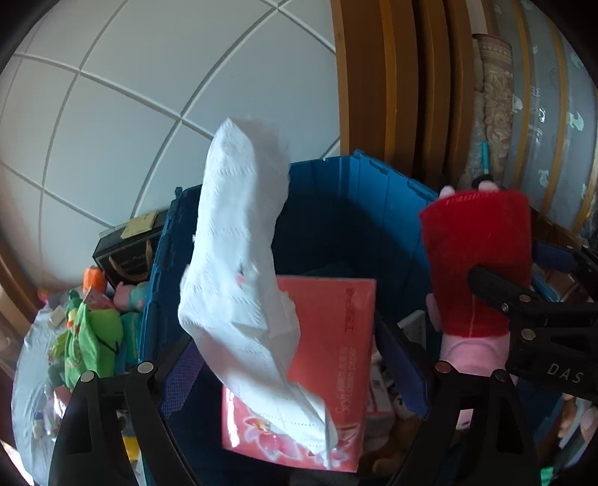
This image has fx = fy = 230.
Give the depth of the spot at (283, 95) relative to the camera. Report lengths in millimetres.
approximately 551 mm

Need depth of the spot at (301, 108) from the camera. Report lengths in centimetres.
approximately 58.9 cm

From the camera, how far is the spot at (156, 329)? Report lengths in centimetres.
approximately 17.5 cm

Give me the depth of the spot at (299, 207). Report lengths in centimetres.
approximately 53.7 cm

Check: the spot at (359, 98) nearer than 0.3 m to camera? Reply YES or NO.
NO

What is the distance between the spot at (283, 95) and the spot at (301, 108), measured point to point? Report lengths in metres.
approximately 0.069 m

